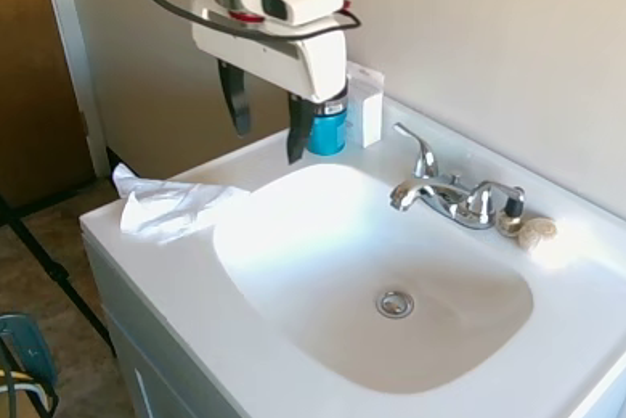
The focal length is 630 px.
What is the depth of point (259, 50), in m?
0.641
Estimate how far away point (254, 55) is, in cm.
65.0
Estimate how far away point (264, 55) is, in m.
0.639
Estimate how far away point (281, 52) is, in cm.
62.0
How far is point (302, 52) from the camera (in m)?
0.595
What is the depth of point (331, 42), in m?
0.599
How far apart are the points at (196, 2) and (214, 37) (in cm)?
4.1
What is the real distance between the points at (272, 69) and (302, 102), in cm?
4.5
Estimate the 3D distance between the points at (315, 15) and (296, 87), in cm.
8.1
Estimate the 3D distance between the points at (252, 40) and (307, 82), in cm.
8.0
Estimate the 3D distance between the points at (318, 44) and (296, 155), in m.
0.154
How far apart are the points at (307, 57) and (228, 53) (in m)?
0.129
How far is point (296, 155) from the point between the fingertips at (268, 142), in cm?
4.9
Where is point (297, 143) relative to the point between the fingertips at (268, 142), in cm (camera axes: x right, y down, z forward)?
3.8, 0.3, -4.0
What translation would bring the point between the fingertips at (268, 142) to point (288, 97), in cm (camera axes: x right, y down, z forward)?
3.2, -4.4, -7.6
